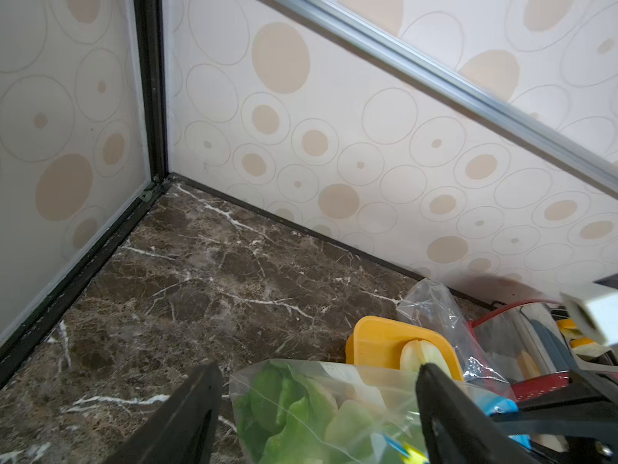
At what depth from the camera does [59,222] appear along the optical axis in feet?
1.42

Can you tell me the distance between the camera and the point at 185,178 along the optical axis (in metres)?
0.66

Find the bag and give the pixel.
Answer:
[310,409]

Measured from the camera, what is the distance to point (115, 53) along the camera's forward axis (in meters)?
0.42

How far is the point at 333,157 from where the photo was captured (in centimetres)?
58.1

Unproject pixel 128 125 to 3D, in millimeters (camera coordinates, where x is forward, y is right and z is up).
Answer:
(514, -351, 195)

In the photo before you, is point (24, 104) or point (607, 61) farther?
point (607, 61)

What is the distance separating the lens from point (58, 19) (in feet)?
1.04

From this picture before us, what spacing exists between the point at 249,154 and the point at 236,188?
10.8 centimetres

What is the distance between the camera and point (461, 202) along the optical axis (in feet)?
1.98

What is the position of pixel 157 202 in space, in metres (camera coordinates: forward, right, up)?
(0.581, -0.333, 0.060)

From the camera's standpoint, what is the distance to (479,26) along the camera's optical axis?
1.264 feet

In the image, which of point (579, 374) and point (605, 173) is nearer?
point (579, 374)

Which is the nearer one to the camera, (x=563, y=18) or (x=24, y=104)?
(x=24, y=104)

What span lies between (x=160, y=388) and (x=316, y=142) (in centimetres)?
49.6

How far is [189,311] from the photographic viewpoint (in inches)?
18.69

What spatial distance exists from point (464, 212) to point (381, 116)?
0.32 meters

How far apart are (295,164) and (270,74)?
0.18 meters
